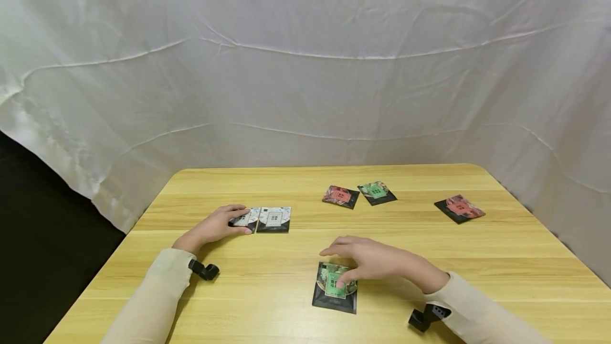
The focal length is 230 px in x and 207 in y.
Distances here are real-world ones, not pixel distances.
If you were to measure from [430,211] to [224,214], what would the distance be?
1.711 feet

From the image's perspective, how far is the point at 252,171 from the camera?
2.470ft

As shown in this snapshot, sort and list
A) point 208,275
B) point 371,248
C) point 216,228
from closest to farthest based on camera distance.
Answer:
point 371,248 < point 208,275 < point 216,228

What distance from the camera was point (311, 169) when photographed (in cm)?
75.3

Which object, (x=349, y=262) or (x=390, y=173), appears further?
(x=390, y=173)

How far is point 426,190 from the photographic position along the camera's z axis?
656 millimetres

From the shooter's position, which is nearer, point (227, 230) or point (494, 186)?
point (227, 230)

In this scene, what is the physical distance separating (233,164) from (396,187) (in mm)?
530

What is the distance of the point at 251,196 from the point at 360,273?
38.7 cm

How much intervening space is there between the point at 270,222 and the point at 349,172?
316 mm

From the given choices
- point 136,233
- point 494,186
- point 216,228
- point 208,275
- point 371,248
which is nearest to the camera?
point 371,248

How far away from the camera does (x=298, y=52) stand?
0.539m

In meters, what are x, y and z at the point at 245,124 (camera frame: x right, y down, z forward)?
(-0.177, -0.155, 0.678)

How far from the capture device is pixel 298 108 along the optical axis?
0.637 meters

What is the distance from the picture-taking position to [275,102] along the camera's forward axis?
0.631 metres

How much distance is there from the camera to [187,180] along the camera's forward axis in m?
0.709

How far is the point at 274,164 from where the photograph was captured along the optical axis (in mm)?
772

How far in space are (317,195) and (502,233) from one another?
44.8 cm

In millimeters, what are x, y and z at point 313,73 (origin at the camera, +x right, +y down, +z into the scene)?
(23, -273, 572)

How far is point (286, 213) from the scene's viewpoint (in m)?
0.603

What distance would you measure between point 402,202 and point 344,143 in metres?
0.254

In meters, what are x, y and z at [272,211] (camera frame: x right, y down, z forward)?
(-0.086, 0.118, 0.613)

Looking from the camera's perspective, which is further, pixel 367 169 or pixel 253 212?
pixel 367 169
